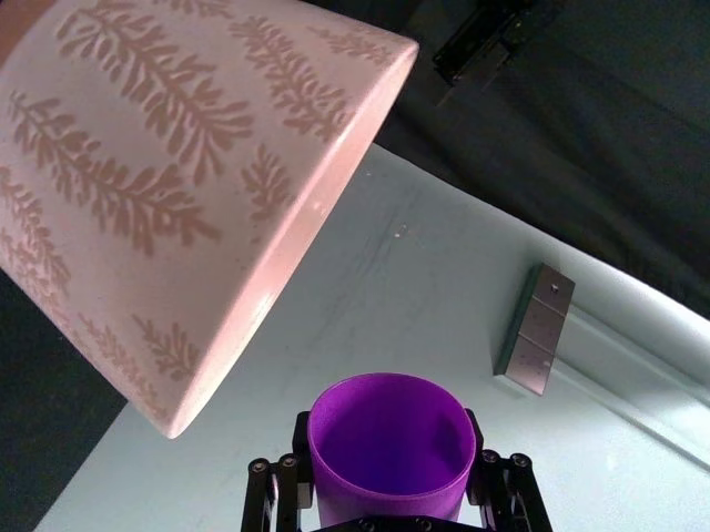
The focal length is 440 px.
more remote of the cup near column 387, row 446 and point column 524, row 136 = point column 524, row 136
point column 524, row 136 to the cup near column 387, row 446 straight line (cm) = 82.0
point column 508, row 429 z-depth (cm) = 81.5
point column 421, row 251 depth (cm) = 88.4
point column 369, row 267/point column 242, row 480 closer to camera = point column 242, row 480
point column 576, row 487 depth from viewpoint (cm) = 81.5
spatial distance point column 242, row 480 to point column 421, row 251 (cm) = 52.1
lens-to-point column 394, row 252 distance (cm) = 86.5
